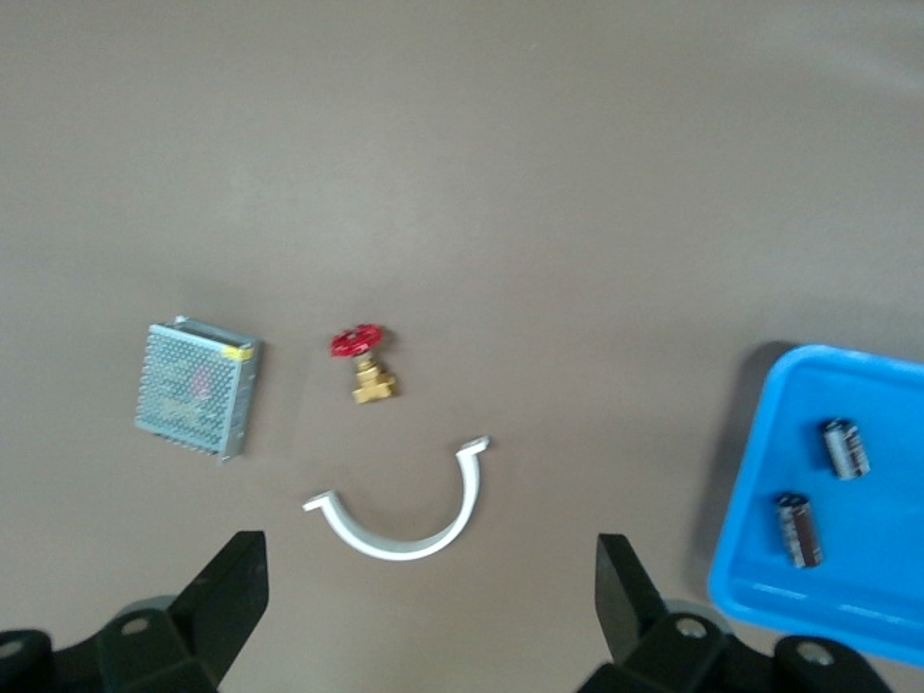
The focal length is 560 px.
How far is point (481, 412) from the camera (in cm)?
55.5
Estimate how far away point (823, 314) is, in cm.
49.6
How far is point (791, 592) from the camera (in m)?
0.53
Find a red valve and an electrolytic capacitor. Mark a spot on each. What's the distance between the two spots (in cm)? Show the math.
Red valve: at (361, 338), depth ≈ 52.7 cm
Electrolytic capacitor: at (797, 526), depth ≈ 49.9 cm
Difference in the image plane ≈ 43.1 cm
Depth difference = 52.7 − 49.9 = 2.8 cm
Straight-line distance = √(difference in the image plane² + depth difference²) = √(43.1² + 2.8²) = 43.2 cm
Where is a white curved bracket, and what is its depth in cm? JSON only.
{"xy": [380, 547], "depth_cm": 57.4}
